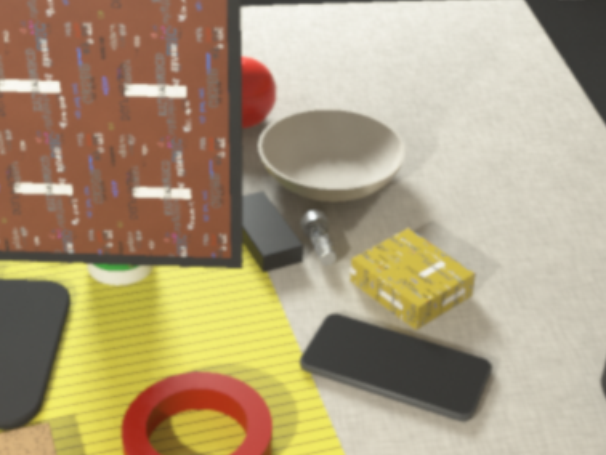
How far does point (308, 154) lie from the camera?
3.793ft

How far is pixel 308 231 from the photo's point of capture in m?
1.045

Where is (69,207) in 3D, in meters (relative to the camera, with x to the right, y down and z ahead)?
(-0.171, -0.015, 0.821)

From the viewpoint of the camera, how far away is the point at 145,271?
99.8cm

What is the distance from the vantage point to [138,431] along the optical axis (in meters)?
0.825

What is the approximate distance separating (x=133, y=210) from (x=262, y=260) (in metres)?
0.205

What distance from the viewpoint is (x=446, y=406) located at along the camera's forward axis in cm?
87.4

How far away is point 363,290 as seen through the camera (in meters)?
0.993

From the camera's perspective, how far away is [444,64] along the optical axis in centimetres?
132.7

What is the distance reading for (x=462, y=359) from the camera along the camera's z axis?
916 millimetres

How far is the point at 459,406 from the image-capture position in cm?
87.4

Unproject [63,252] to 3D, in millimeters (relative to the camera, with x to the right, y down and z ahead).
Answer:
(-182, 19, 847)

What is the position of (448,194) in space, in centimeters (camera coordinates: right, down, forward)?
(14.6, -3.3, 111.6)
